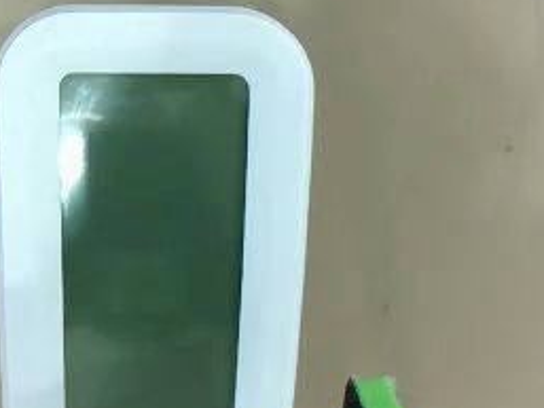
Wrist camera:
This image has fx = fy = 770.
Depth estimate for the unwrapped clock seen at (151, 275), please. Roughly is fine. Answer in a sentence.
Looking through the camera, the unwrapped clock seen at (151, 275) is about 17 cm away.
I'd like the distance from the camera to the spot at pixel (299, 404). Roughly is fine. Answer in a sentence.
The distance from the camera to the spot at pixel (299, 404) is 24 cm.
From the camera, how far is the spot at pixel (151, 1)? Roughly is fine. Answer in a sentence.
Measured from the camera, the spot at pixel (151, 1) is 20 cm away.
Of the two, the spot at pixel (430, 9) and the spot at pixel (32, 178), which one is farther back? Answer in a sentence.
Looking at the spot at pixel (430, 9) and the spot at pixel (32, 178), the one further back is the spot at pixel (430, 9).
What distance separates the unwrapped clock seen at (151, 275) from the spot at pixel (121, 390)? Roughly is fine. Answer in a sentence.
Taking depth into account, the unwrapped clock seen at (151, 275) and the spot at pixel (121, 390) are 3 cm apart.
